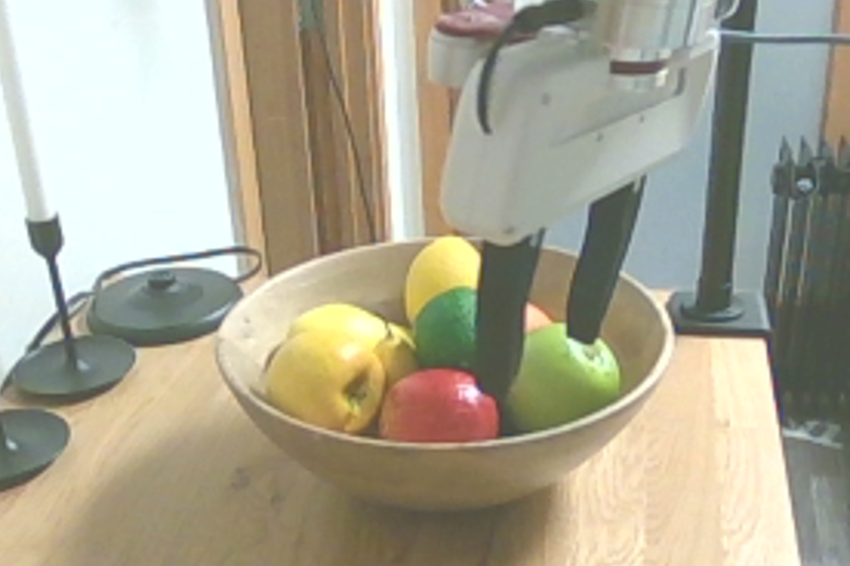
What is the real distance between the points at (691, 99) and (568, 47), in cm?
13.3
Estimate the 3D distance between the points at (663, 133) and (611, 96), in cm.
7.0
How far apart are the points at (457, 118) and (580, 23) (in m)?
0.07
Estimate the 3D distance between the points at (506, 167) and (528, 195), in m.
0.02
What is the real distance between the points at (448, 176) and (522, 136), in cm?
3.8
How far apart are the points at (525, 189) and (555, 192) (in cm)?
3.0
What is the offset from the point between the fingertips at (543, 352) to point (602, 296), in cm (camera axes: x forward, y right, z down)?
1.3, 3.3, -3.0
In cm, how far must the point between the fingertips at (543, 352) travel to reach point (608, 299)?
5.0
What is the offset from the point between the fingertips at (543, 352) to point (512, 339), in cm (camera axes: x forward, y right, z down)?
-5.6, -2.3, -0.4
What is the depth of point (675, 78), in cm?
60.5
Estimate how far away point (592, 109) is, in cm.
54.3
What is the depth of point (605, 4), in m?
0.51
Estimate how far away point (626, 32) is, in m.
0.52
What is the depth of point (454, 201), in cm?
52.0
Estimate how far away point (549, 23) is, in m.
0.50
